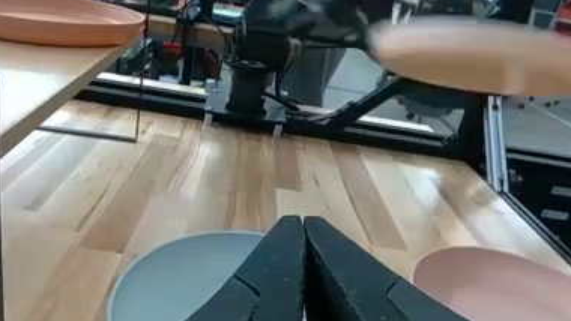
| L/R offset from the jaws to the pale peach plate seen at (x=30, y=23) | Left: 20.8 centimeters |
| EE vertical move in image to aim at the pale peach plate seen at (x=30, y=23) | Up |
| remaining stroke from the fingertips to the pale peach plate seen at (x=30, y=23) | 32.5 centimeters |
